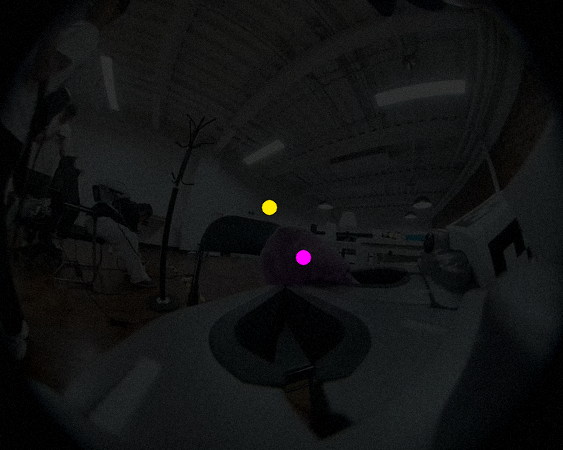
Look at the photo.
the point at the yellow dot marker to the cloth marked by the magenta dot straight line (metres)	4.3
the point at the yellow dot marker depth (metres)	4.4
